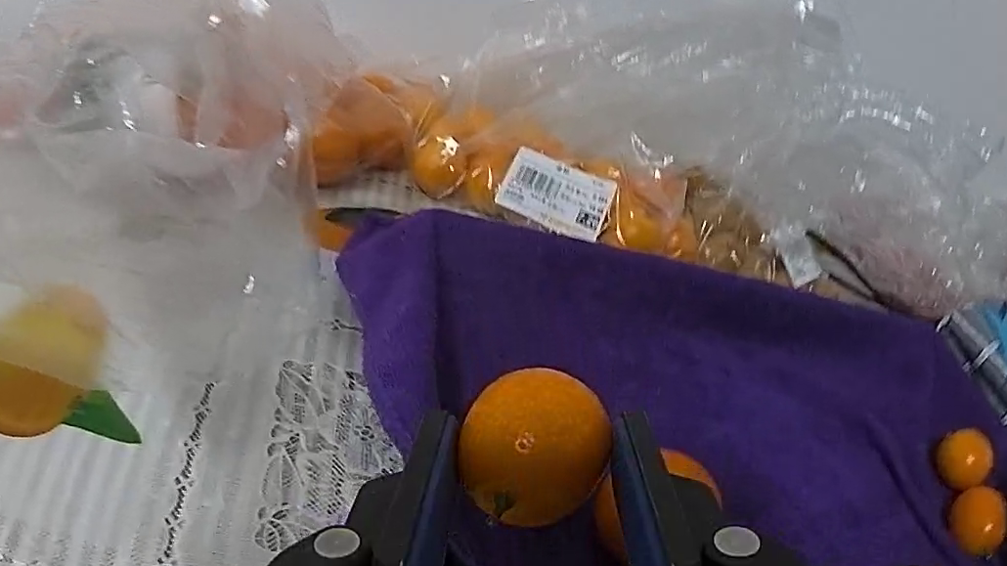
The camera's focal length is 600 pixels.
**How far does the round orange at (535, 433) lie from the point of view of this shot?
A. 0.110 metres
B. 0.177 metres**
A.

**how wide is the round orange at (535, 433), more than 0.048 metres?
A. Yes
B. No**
B.

